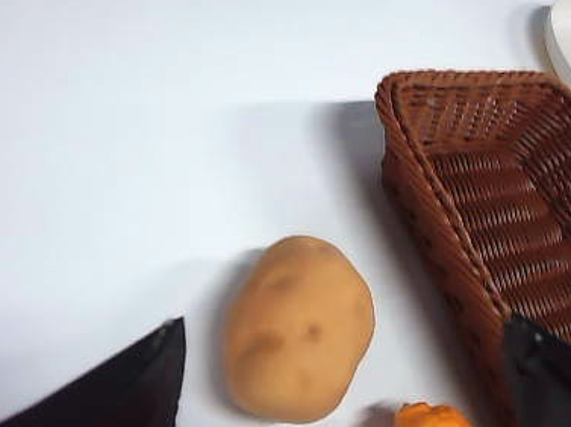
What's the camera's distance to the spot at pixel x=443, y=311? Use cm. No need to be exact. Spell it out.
forty-one centimetres
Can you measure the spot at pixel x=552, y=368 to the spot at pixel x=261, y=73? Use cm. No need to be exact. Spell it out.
thirty-nine centimetres
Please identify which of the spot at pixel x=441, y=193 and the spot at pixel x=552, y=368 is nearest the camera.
the spot at pixel x=552, y=368
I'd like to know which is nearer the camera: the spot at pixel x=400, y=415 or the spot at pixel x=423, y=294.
the spot at pixel x=400, y=415
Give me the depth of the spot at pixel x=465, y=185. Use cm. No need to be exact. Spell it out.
forty-six centimetres
